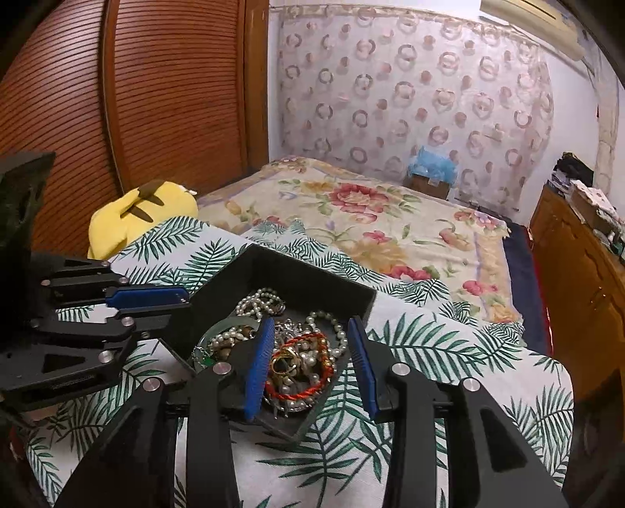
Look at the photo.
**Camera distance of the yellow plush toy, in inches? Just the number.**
21.4

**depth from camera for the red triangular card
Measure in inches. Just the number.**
red triangular card not found

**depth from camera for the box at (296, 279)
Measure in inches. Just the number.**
8.7

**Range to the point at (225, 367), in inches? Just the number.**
3.0

